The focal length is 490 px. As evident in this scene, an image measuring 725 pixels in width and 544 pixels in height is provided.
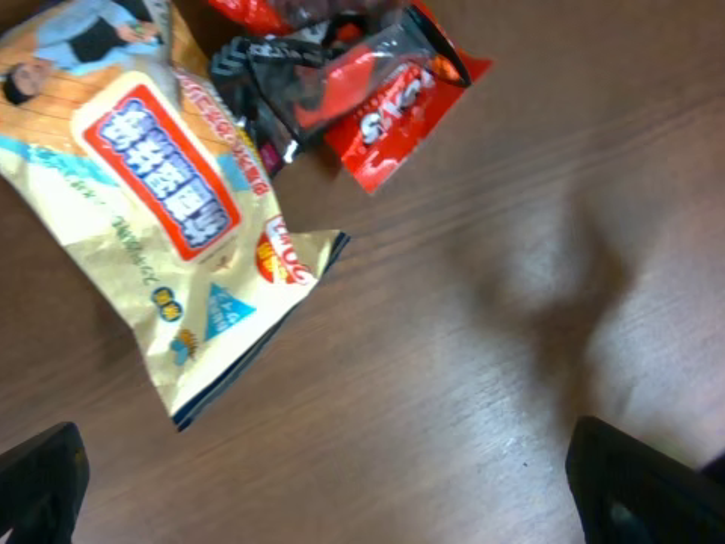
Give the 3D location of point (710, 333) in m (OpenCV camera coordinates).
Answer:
(0.306, 0.054, 0.450)

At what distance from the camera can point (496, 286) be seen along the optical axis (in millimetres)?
368

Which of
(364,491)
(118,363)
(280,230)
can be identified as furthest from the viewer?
(364,491)

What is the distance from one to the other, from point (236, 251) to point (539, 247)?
0.771 ft

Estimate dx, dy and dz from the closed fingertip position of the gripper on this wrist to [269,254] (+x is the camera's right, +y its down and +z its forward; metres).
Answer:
(-0.039, -0.043, 0.148)

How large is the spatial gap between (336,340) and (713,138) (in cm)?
35.7

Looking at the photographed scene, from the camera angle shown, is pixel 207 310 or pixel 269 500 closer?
pixel 207 310

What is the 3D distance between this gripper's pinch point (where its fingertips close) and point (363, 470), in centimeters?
27.7

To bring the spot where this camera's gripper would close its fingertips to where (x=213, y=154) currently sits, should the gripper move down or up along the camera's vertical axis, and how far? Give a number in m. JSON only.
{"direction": "up", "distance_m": 0.093}

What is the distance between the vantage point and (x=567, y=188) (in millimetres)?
378

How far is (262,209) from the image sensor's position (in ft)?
0.797

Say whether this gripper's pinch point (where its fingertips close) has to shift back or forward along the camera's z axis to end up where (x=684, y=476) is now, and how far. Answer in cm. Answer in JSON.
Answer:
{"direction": "back", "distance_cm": 2.3}

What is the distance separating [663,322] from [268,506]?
0.354 m

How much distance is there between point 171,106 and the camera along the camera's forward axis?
9.24 inches

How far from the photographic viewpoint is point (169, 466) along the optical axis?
0.302m

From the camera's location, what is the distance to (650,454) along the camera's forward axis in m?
0.079

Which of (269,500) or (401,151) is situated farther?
(269,500)

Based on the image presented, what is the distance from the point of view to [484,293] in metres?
0.365

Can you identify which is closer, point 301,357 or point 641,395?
point 301,357

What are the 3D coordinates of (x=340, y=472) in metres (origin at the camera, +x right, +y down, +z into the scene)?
(-0.016, 0.141, 0.344)

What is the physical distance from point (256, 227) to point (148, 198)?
0.062m

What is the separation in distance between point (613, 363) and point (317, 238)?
0.290m

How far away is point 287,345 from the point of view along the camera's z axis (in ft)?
1.046

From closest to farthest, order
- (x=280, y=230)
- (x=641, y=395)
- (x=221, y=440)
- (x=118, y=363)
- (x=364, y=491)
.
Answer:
(x=280, y=230)
(x=118, y=363)
(x=221, y=440)
(x=364, y=491)
(x=641, y=395)

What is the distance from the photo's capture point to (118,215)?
255 millimetres

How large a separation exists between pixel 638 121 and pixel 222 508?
0.417 m

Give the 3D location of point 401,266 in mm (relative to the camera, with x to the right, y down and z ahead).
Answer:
(26, -4, 340)
